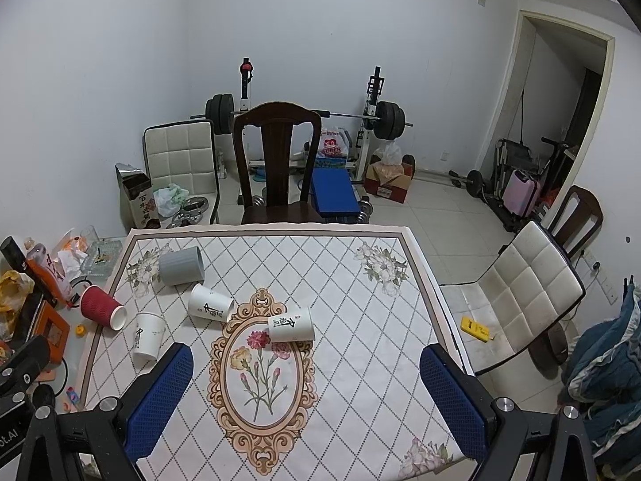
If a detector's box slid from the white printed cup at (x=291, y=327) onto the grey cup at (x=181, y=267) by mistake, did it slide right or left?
Left.
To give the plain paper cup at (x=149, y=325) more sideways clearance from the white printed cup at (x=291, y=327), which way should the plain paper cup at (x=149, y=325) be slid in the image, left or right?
Left.
